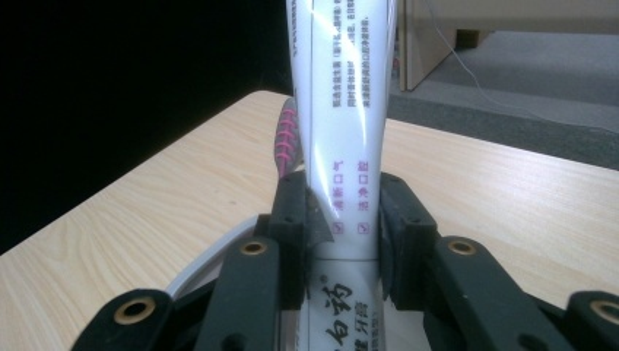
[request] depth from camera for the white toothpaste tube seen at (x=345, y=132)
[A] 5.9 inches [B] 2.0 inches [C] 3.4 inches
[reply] C
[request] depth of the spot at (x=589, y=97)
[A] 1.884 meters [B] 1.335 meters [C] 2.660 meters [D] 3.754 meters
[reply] B
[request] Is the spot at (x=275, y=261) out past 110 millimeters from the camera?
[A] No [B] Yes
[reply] A
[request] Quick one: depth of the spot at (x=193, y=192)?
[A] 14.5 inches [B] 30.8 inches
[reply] A
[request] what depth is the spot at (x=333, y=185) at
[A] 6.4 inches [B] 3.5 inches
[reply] B
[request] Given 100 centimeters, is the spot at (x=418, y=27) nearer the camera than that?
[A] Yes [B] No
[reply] B
